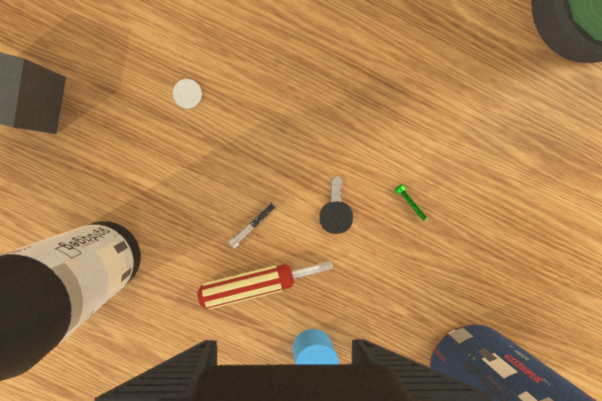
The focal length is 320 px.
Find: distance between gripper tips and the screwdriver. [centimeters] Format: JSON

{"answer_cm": 8.8}

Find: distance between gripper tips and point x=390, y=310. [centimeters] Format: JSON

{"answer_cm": 14.1}

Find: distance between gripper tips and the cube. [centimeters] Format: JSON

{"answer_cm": 21.8}

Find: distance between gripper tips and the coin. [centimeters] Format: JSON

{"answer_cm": 18.1}

